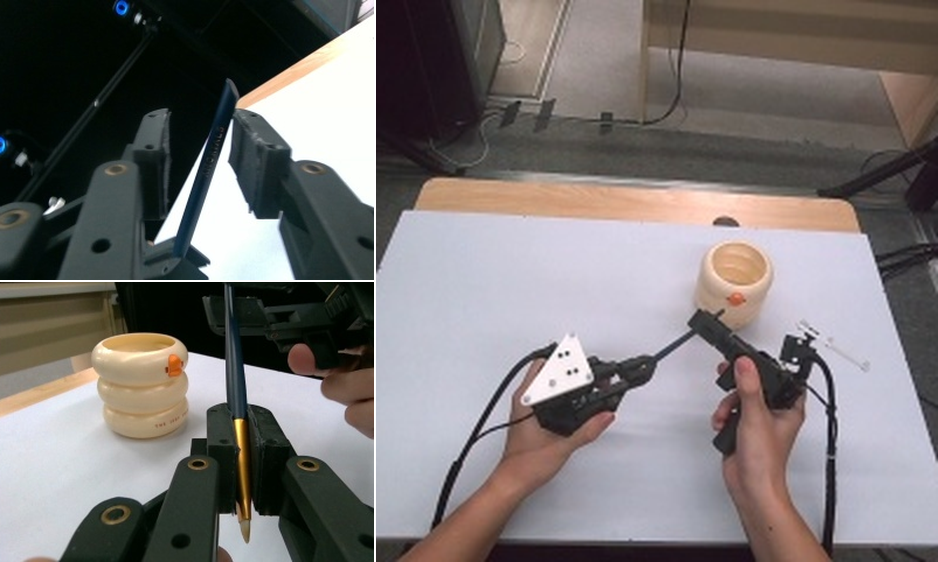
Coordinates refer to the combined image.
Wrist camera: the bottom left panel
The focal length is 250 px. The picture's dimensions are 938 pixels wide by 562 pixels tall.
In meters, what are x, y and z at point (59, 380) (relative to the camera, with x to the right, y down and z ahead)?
(-0.236, -0.077, 0.495)

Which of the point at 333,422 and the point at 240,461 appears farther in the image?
the point at 333,422

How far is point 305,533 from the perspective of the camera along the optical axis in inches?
2.65

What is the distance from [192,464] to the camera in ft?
0.252

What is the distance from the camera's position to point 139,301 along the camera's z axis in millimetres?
1359

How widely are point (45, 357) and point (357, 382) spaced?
66.82 inches

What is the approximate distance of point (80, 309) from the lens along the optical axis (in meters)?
1.580

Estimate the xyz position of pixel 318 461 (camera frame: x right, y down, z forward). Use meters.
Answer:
(0.040, 0.012, 0.073)

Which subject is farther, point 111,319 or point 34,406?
point 111,319

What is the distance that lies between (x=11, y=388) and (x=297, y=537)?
225.9 centimetres

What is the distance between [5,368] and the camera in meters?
1.395

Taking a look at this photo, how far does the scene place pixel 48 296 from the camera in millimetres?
1426

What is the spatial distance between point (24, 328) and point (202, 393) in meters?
1.398

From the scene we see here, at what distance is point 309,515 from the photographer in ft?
0.191

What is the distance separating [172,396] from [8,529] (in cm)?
17.8

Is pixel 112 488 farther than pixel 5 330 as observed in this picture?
No

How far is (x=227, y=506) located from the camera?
8.2 centimetres
